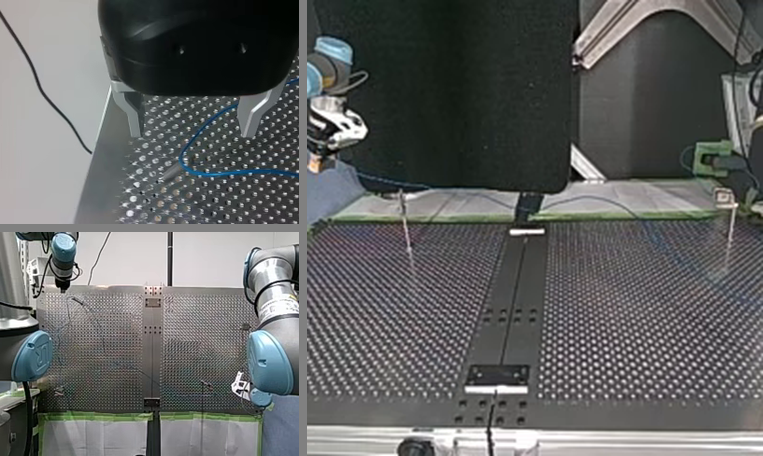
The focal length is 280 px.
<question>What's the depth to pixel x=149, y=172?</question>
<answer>0.425 meters.</answer>
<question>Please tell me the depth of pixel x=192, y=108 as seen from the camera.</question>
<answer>0.462 meters.</answer>
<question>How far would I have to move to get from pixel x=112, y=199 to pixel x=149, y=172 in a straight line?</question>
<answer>0.065 meters.</answer>
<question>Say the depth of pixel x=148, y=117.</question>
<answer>0.451 meters.</answer>
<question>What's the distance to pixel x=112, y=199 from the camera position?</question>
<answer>0.409 meters.</answer>
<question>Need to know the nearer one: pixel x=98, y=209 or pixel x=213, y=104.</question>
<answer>Pixel x=98, y=209.</answer>
